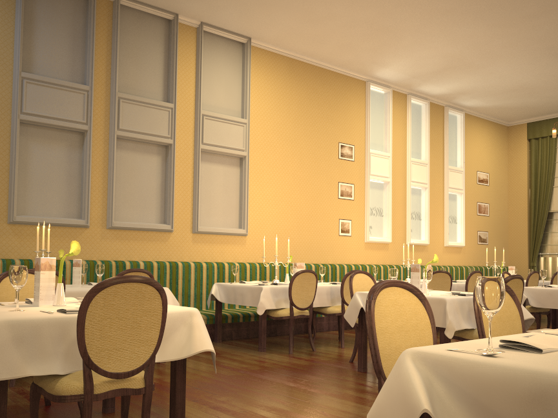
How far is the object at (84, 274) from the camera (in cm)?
607.0
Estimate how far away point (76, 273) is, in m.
5.628
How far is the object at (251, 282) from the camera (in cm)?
741.3
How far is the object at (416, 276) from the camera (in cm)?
545.5
